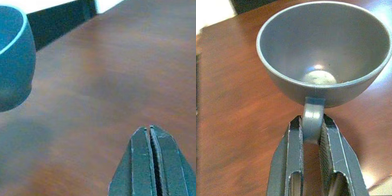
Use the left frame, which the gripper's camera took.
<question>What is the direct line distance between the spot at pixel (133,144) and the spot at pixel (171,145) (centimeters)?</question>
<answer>1.4 cm</answer>
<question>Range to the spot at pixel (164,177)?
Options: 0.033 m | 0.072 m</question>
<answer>0.072 m</answer>
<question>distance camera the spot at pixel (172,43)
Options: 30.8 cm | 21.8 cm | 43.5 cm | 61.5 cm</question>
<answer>43.5 cm</answer>
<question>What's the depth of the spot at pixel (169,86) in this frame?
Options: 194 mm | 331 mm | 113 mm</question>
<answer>331 mm</answer>
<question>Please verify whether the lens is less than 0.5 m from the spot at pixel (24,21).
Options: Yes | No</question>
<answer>Yes</answer>
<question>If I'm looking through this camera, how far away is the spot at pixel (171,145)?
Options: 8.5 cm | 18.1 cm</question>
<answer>8.5 cm</answer>
